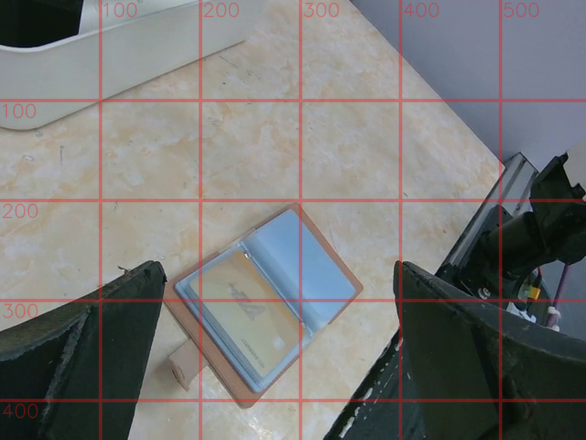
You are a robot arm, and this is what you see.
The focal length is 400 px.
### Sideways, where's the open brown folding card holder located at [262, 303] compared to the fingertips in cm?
1.1 to the left

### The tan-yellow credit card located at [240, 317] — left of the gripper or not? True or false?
True

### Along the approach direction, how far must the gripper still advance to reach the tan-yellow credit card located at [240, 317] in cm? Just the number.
5.2

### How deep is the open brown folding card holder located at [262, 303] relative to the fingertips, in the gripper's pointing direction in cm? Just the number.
6.7

